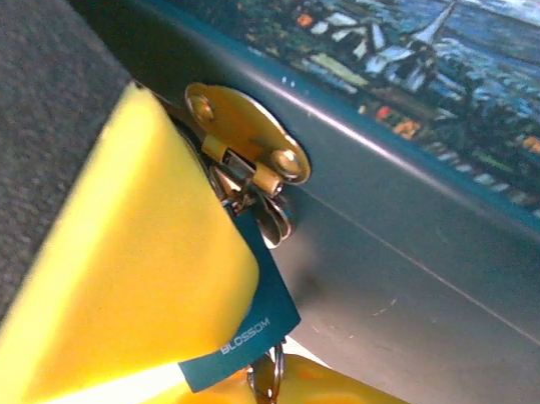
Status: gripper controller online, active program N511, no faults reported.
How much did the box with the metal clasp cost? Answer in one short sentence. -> I can't tell the box's price from the photo.
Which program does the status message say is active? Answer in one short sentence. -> The active program is N511.
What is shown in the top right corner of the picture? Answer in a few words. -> A painted village scene
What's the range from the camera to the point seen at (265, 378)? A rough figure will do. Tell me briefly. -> It's about 0.08 metres away.
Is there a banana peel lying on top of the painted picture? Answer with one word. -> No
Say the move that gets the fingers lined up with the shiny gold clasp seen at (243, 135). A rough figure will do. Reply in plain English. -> 0.00 metres to the left and 0.06 metres up to line up with the shiny gold clasp seen at (243, 135).
